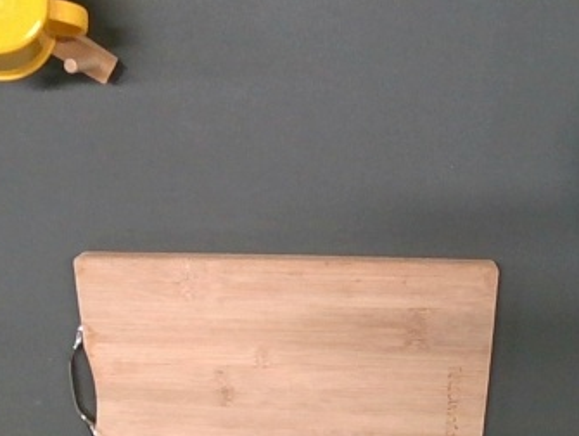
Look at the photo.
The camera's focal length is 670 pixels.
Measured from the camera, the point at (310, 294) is 52 cm away.
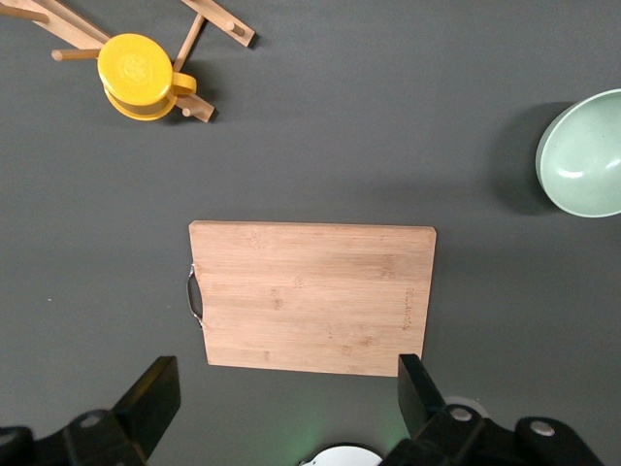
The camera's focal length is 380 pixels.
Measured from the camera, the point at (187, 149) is 49 cm away.
